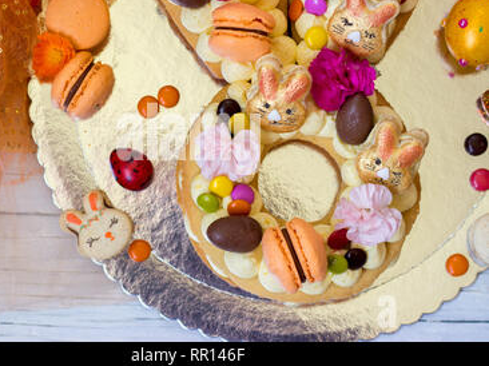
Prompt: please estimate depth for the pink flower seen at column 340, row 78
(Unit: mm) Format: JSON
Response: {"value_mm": 699}

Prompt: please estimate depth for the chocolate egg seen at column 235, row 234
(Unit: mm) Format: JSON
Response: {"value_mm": 697}

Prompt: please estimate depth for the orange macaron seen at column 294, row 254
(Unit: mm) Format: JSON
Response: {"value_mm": 689}

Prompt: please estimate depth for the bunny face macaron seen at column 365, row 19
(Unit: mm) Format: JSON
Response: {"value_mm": 701}

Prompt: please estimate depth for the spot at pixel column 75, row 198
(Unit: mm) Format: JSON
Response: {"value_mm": 766}

